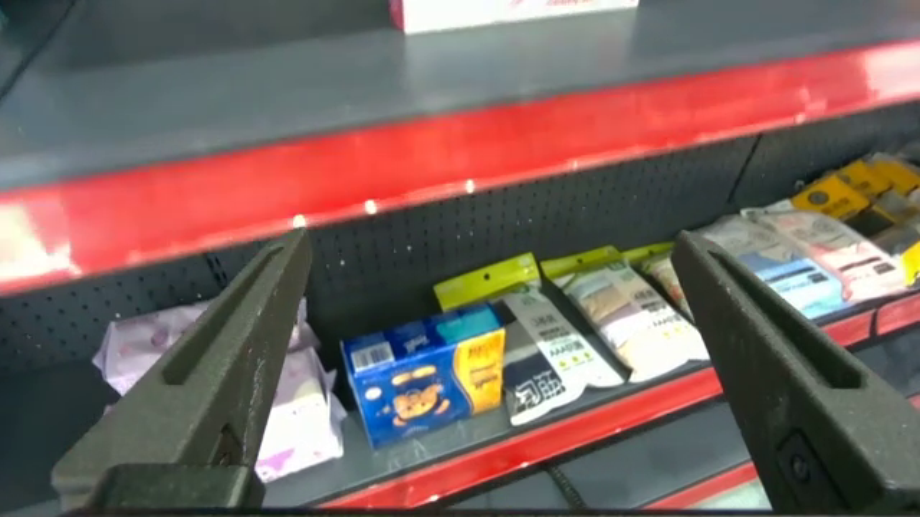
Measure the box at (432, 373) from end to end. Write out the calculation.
Physical size ~ 15.6 cm
Edge pixels: (356, 394), (501, 355)
Size in pixels = sqrt((501 - 356)**2 + (394 - 355)**2) = 150 px
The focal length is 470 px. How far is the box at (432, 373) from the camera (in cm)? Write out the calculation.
Distance from the camera = focal length * physical size / size in pixels = 470 * 15.6 / 150 = 48.9 cm
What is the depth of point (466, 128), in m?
0.248
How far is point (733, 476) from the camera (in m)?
0.922
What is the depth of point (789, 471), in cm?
8.4
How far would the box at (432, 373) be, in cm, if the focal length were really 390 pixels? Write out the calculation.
Distance from the camera = focal length * physical size / size in pixels = 390 * 15.6 / 150 = 40.6 cm
